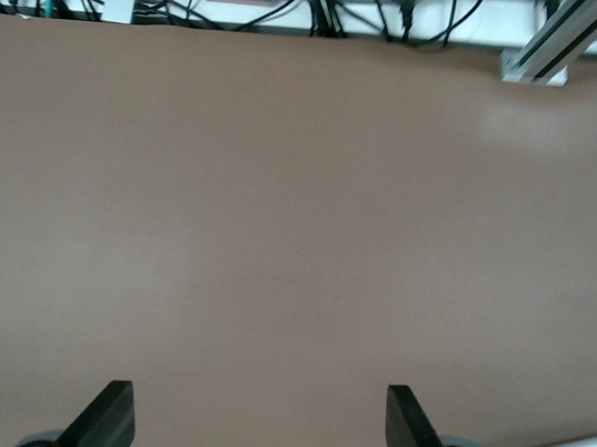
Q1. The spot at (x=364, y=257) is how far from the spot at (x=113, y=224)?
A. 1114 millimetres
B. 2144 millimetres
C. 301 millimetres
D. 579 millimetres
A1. C.

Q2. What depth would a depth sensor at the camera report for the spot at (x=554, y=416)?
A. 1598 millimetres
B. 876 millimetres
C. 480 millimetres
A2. C.

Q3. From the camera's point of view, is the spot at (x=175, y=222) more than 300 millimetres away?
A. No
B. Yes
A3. B.

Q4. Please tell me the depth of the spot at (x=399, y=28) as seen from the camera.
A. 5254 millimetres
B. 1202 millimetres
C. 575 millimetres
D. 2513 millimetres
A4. C.

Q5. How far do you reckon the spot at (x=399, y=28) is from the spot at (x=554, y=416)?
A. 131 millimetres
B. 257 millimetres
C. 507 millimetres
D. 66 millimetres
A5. C.

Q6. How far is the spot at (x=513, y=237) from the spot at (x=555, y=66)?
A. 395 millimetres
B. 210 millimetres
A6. B.

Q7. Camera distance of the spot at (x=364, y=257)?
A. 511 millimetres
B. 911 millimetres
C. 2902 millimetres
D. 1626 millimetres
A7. A.

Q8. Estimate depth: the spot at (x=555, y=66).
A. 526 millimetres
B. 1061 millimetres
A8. A.

